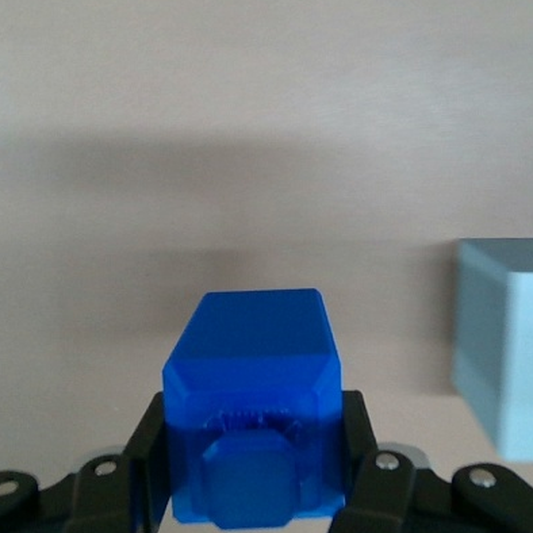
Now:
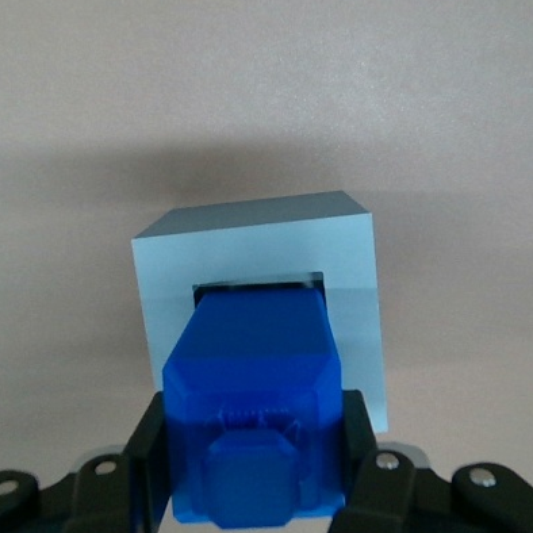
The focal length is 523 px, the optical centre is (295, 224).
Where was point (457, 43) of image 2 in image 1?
out of view
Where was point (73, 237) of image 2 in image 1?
[371, 255]
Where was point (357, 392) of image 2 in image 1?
on the gripper
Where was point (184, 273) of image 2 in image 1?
out of view
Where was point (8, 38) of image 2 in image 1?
[346, 75]
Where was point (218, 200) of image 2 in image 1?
[504, 236]
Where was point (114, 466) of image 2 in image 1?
on the gripper
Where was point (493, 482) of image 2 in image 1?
on the gripper
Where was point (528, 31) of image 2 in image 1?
out of view
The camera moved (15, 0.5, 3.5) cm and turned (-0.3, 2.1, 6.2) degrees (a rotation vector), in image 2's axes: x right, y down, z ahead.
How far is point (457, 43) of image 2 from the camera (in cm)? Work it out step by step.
Match in image 1: out of view, so can't triangulate
Depth: about 26.5 cm
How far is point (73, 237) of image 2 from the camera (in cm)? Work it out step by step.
Match in image 1: (371, 255)
Lens distortion: small
Corrected for the turn = (371, 255) rotated by (0.3, -2.1, -6.2) degrees = (354, 245)
Shift in x = 354 - 73 = 281 px
Pixels from centre = 354 - 295 = 59 px
Depth = (focal length * move right - pixels from centre * move ahead) / shift = (523 * 15 - 59 * 3.5) / 281 = (7845 - 206.5) / 281 = 7638.5 / 281 = 27.2 cm
